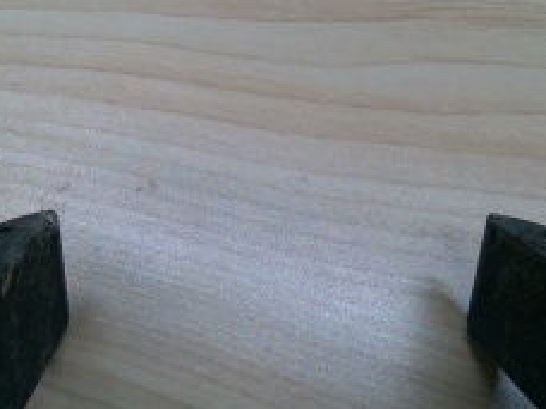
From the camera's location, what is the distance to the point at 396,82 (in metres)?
0.148

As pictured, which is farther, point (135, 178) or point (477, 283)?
point (135, 178)

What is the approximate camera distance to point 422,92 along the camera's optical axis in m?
0.147

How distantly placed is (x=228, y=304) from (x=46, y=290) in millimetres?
42

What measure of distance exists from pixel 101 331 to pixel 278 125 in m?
0.068

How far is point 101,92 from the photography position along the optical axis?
0.458 feet

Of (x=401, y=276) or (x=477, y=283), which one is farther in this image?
(x=401, y=276)

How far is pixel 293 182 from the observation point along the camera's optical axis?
13.0 centimetres

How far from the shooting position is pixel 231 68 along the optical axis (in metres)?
0.146

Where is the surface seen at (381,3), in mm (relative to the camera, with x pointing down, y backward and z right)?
(-60, -162, 32)

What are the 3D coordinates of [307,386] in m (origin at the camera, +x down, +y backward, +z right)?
(0.037, -0.107, 0.007)

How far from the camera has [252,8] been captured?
0.517ft

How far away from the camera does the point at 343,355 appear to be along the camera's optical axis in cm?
11.0

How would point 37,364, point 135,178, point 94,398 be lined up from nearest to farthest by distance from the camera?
point 37,364 < point 94,398 < point 135,178

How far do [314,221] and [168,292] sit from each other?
0.125 ft

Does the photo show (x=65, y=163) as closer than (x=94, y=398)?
No

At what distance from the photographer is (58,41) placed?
0.147 meters

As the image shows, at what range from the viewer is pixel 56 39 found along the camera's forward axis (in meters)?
0.147

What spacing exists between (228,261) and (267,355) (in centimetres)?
2.3

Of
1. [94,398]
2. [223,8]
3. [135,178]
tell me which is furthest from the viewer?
[223,8]

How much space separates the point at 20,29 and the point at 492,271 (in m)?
0.140

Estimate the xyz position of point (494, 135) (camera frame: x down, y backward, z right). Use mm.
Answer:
(-18, -142, 57)
